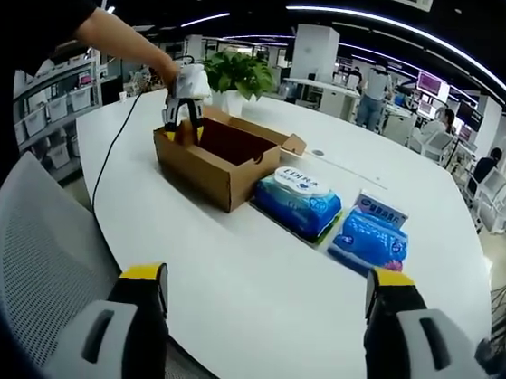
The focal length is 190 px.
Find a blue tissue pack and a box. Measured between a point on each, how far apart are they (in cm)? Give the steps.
Blue tissue pack: at (291, 197), depth ≈ 31.8 cm
Box: at (237, 152), depth ≈ 47.7 cm
Offset across the image ≈ 15.3 cm
Depth offset = 47.7 − 31.8 = 15.9 cm
Total distance = √(offset across the image² + depth offset²) = √(15.3² + 15.9²) = 22.1 cm
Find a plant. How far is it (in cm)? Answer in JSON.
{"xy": [239, 71], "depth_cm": 67.9}
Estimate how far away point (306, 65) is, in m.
4.725
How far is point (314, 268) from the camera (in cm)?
26.8
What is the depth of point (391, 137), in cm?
257.7
